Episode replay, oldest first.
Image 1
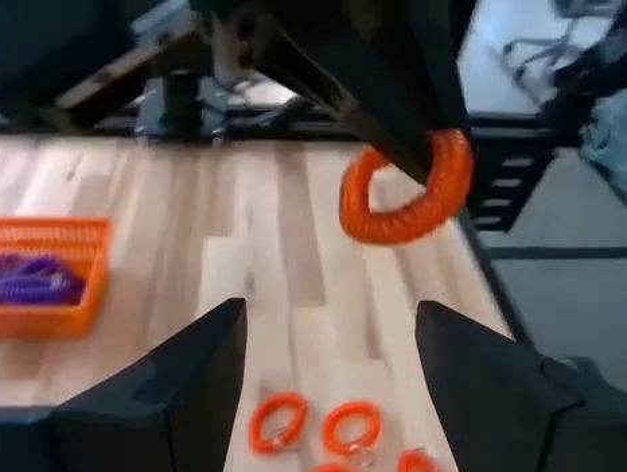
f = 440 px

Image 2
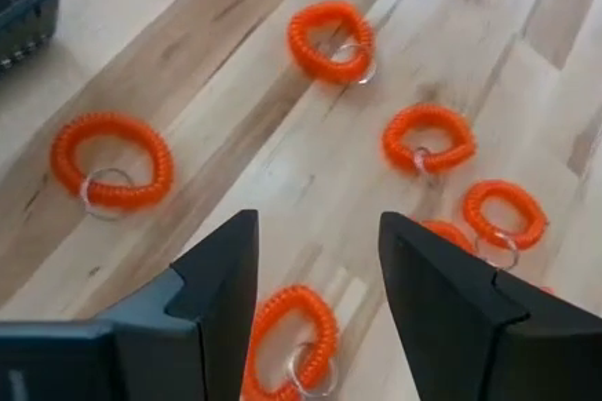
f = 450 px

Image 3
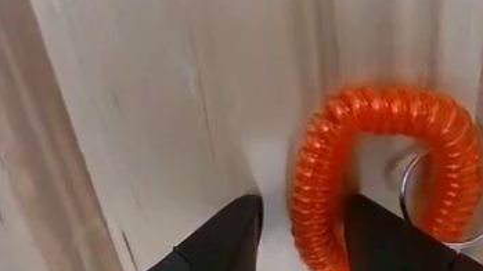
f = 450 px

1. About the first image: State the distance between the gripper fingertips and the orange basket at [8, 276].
The distance from the fingertips to the orange basket at [8, 276] is 15.9 in.
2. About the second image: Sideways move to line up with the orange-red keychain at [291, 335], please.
The side-to-side move that centers the gripper on the orange-red keychain at [291, 335] is 0.3 in left.
